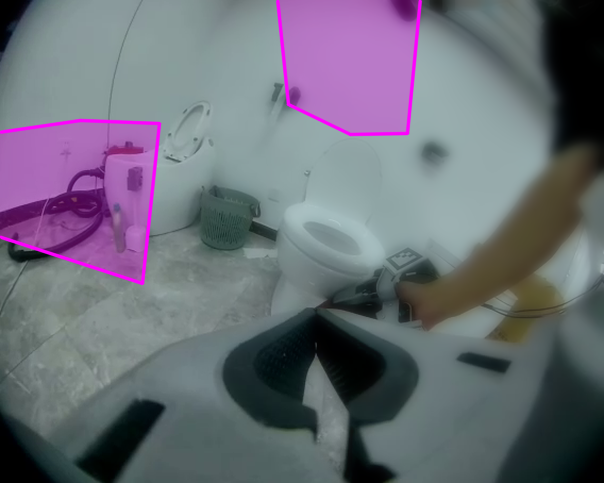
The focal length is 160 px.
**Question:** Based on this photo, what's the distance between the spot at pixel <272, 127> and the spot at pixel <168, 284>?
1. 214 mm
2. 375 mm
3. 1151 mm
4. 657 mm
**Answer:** 3

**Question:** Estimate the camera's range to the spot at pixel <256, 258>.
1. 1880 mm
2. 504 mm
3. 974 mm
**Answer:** 3

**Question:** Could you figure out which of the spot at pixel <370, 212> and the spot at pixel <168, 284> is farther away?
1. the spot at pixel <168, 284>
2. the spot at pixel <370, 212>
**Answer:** 2

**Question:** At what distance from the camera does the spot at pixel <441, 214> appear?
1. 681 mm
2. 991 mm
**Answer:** 2

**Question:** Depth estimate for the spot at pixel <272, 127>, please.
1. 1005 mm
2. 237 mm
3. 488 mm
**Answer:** 1

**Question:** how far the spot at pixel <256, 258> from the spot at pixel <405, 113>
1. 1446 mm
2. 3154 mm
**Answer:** 1

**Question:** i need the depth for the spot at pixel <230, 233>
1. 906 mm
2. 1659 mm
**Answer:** 1

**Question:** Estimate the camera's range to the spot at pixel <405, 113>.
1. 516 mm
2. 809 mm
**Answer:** 2

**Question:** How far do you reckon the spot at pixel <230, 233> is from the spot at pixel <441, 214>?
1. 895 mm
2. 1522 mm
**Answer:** 2

